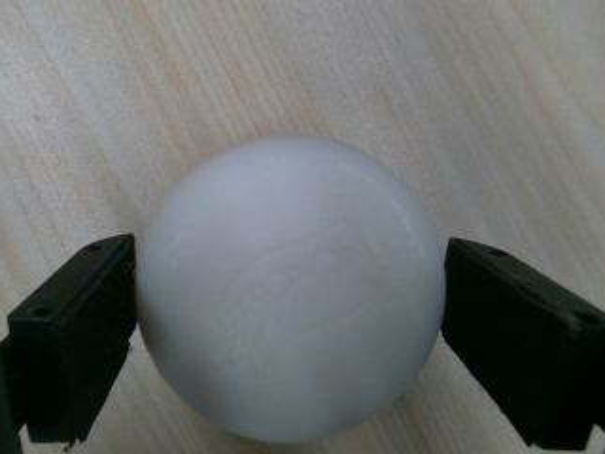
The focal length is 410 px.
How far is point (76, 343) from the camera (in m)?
0.066
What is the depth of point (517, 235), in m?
0.117
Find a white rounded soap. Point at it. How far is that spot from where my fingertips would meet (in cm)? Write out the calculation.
Where the fingertips would meet: at (279, 250), depth ≈ 11.2 cm
White rounded soap: at (290, 279), depth ≈ 8.0 cm
Ahead = object depth - fingertip depth = 8.0 - 11.2 = -3.2 cm
Right of the fingertips ≈ 0.0 cm
Down from the fingertips ≈ 0.4 cm
Total distance = √(ahead² + right² + down²) = √((-3.2)² + 0.0² + 0.4²) = 3.2 cm
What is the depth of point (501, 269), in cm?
7.2
